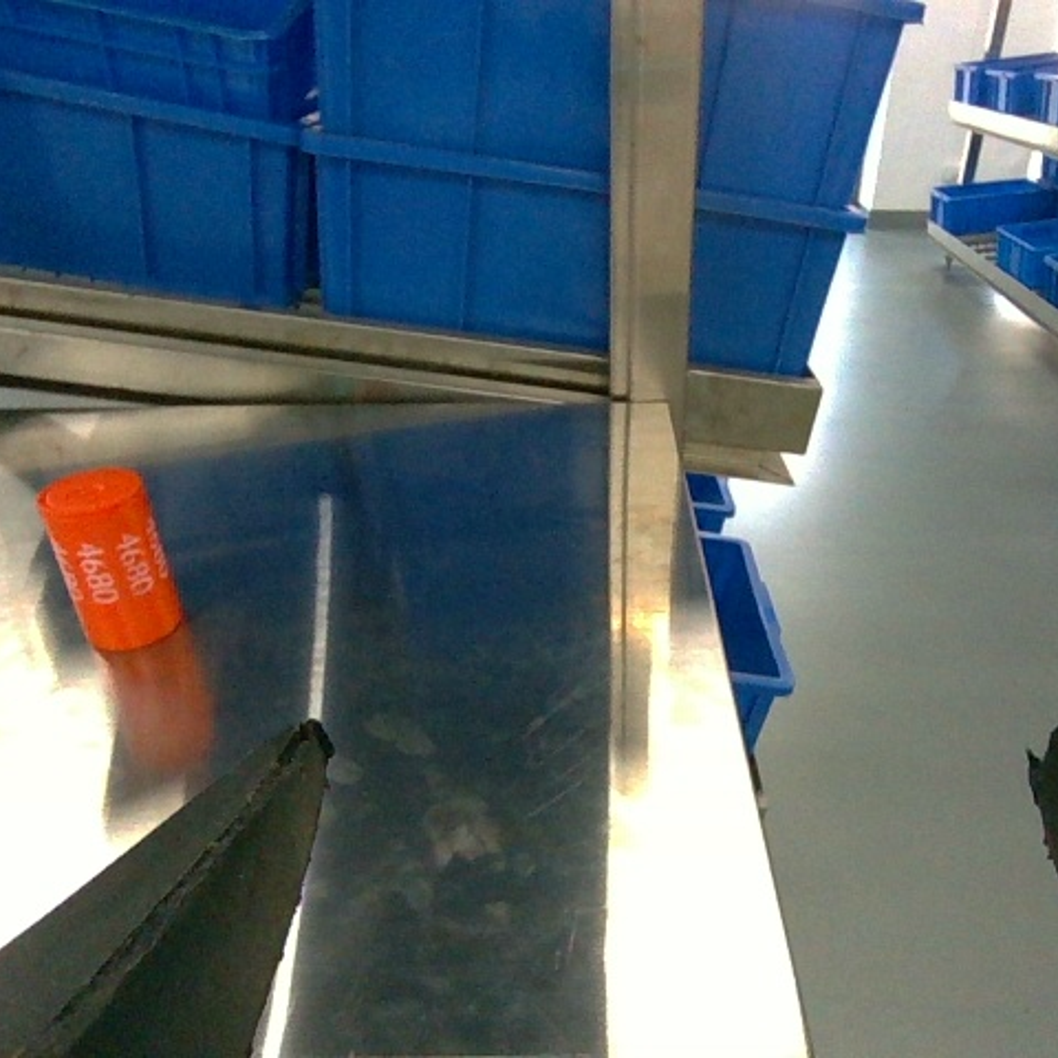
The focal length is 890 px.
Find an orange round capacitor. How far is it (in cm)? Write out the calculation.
Location: (100, 519)
Endpoints: (83, 471), (141, 645)
Apparent span = sqrt((141 - 83)^2 + (645 - 471)^2) = 183 px
Real span ≈ 9.2 cm
Depth = focal length * real span / apparent span = 890 * 9.2 / 183 = 44.7 cm
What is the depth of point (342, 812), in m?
0.365
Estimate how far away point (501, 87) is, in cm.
70.7
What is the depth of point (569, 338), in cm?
81.4
